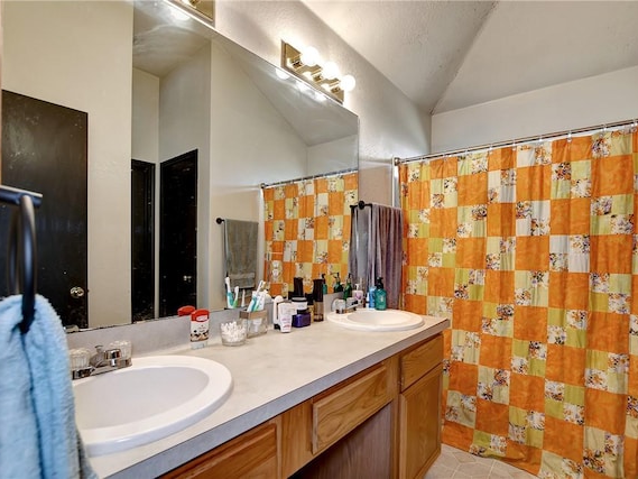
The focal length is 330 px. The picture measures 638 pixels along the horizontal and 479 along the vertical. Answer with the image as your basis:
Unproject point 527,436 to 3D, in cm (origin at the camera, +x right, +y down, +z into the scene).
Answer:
(119, 113, 183)

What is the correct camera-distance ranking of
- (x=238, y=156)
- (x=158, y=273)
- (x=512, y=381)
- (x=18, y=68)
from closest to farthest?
(x=18, y=68) < (x=158, y=273) < (x=238, y=156) < (x=512, y=381)

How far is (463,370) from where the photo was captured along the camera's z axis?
2052 millimetres

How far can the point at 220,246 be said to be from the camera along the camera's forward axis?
4.25ft

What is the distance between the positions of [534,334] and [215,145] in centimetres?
193

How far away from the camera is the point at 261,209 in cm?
144

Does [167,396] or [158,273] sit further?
[158,273]

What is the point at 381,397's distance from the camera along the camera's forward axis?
1.19 m

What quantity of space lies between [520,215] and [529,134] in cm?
94

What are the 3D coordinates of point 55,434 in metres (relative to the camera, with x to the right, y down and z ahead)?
(-0.30, 0.22, 0.38)

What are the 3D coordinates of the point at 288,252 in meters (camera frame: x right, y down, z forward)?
(-0.14, 0.07, 1.60)

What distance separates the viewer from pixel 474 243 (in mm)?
2013

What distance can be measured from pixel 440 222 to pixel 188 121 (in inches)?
63.7

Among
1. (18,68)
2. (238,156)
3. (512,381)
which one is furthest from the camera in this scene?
(512,381)

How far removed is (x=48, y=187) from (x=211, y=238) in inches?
19.6

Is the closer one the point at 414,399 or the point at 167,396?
the point at 167,396

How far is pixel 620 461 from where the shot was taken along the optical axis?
1581 mm

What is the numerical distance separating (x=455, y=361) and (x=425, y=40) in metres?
2.06

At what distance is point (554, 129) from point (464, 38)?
93 cm

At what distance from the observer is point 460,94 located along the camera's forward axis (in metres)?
2.56

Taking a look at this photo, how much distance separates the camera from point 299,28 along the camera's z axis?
164cm

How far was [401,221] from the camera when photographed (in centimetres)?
224

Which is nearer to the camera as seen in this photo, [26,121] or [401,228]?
[26,121]
